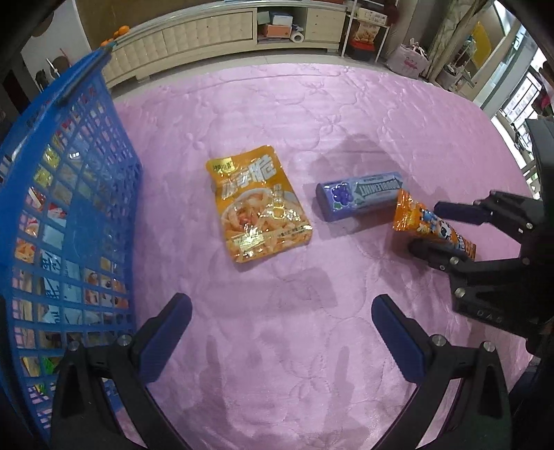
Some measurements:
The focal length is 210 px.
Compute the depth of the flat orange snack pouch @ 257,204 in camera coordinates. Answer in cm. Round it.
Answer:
15
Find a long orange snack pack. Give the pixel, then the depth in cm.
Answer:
434,225, 13 centimeters
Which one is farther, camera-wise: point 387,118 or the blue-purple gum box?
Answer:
point 387,118
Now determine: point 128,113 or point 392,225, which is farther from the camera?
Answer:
point 128,113
